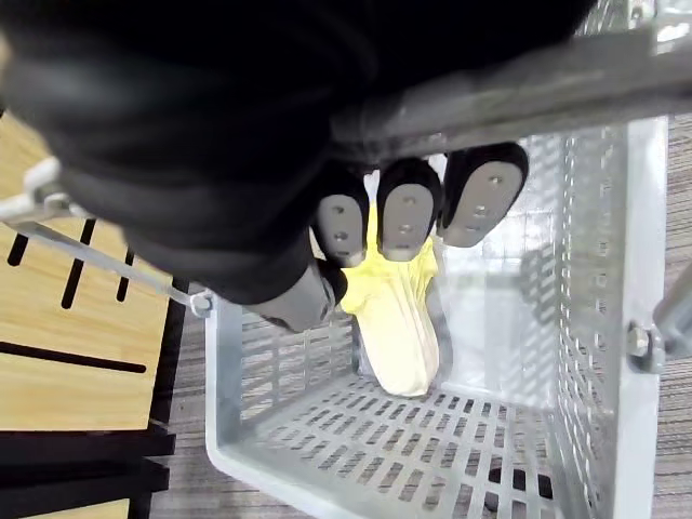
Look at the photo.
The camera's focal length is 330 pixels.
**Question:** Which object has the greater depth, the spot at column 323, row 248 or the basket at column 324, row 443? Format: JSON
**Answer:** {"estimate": "basket at column 324, row 443"}

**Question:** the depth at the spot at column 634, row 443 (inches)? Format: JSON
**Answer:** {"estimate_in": 4.5}

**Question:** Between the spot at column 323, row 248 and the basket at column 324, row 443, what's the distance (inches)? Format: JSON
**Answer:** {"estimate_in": 7.4}

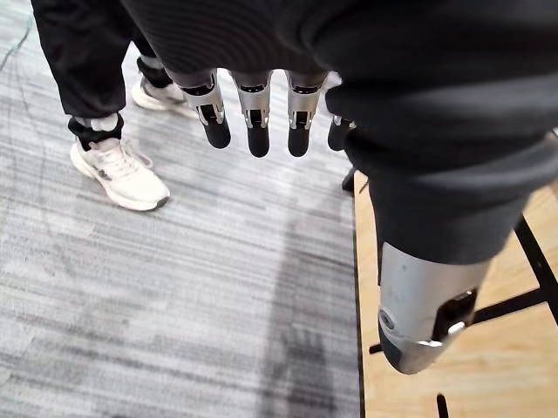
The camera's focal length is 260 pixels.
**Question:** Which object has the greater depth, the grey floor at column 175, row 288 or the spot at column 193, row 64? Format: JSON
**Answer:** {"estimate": "grey floor at column 175, row 288"}

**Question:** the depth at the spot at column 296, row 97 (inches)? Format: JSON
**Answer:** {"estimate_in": 5.9}

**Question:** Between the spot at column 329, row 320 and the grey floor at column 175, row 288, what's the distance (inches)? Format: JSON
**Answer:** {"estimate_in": 14.6}

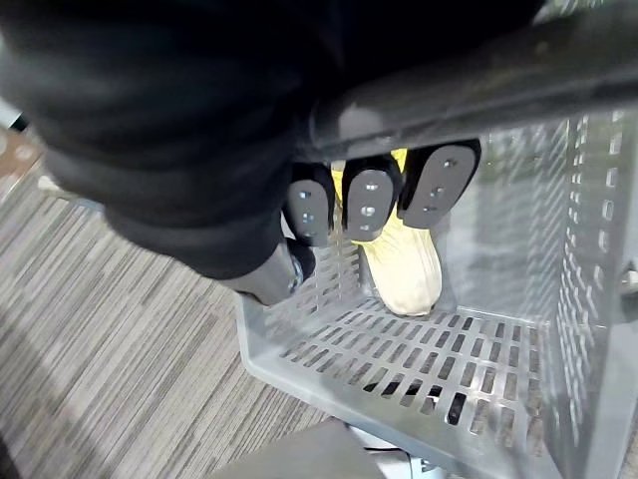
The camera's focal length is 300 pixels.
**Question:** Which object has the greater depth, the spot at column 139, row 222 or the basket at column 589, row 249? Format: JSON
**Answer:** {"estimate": "basket at column 589, row 249"}

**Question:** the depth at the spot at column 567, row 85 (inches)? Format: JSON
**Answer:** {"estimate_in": 1.7}

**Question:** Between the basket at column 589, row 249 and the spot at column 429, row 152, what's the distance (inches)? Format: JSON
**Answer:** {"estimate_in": 5.2}

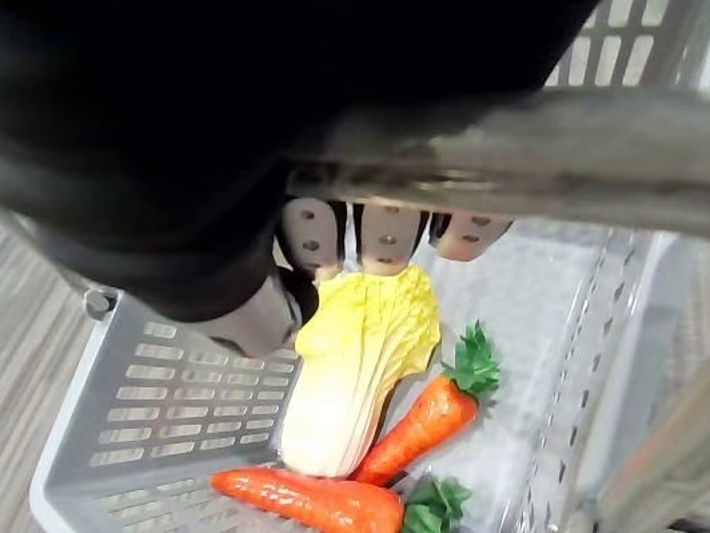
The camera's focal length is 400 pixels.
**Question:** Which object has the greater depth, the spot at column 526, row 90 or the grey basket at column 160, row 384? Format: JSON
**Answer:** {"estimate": "grey basket at column 160, row 384"}

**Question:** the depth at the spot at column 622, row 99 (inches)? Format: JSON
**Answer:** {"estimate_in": 2.0}

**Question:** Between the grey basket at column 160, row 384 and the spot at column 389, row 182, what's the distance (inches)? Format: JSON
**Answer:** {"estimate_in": 11.2}

